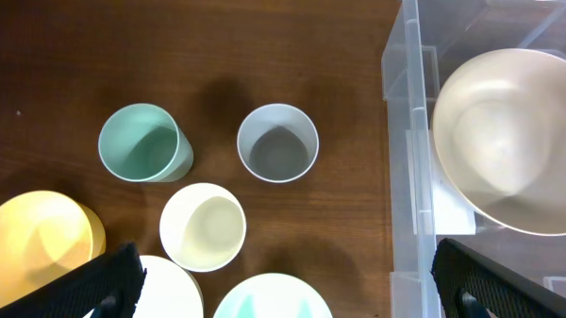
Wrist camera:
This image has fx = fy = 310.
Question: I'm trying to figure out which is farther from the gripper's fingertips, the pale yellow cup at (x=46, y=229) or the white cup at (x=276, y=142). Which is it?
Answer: The pale yellow cup.

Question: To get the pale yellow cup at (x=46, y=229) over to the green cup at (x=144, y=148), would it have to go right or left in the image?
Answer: Right.

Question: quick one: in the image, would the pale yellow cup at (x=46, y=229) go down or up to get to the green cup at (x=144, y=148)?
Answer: Up.

